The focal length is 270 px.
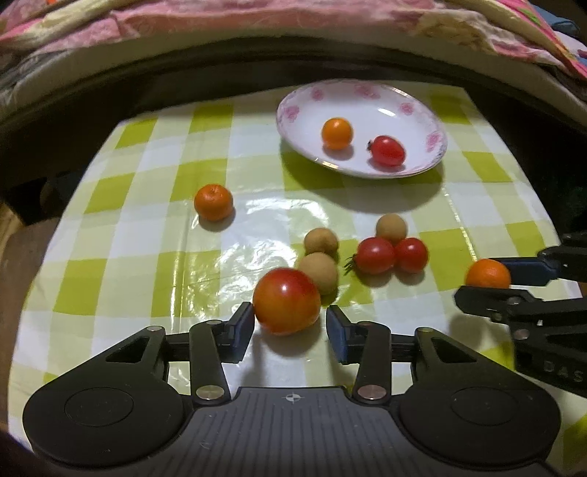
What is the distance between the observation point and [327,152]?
26.2 centimetres

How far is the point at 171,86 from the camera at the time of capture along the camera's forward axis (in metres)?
0.313

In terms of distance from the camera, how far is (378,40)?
27.1cm

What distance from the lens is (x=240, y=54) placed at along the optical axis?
29.7cm

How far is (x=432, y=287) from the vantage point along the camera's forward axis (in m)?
0.194

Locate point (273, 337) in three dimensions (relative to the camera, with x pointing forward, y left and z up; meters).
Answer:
(0.177, 0.013, -0.059)

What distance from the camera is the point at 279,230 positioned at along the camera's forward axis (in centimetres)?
22.3

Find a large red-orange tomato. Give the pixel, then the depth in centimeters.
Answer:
(286, 300), 13.8 centimeters

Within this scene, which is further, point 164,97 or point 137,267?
point 164,97

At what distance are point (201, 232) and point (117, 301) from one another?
9.3 cm

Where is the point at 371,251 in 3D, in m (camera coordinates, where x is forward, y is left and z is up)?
(0.189, -0.056, -0.002)

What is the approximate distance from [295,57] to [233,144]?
155 millimetres

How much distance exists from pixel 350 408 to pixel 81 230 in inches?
11.42

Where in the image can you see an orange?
(488, 273)

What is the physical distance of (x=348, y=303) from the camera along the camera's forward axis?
19.1cm

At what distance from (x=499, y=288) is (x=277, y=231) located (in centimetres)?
16.7

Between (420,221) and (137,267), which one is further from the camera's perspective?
(420,221)

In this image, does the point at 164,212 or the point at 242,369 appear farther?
the point at 164,212

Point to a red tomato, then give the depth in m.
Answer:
(387, 150), 0.235 m

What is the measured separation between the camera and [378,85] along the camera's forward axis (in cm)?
29.2
